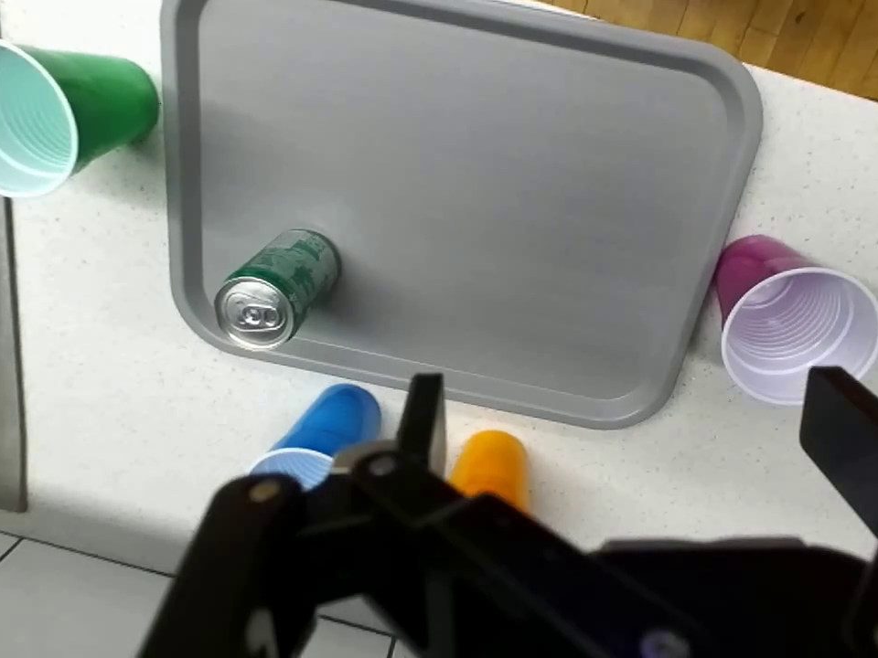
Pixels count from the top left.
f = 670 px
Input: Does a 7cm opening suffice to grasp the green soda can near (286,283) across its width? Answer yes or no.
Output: yes
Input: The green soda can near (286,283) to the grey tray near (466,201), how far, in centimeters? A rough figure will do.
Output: Approximately 15cm.
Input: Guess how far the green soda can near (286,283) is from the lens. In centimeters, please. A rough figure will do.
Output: 44cm, roughly.
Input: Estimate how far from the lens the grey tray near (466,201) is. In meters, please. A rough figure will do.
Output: Around 0.50m.
